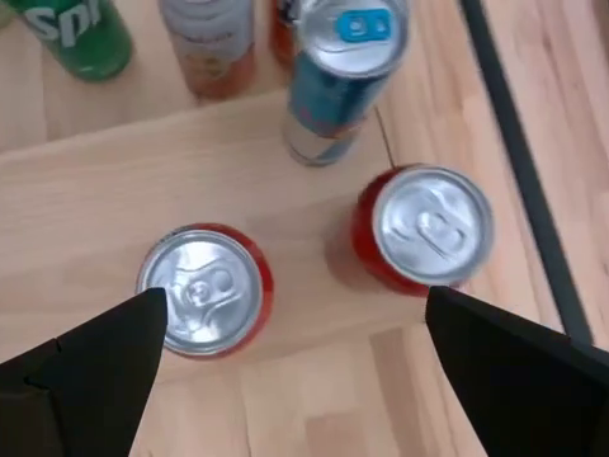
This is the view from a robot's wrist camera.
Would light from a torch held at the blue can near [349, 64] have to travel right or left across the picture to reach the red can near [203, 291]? Left.
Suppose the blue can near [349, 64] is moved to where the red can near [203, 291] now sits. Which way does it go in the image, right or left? Left.
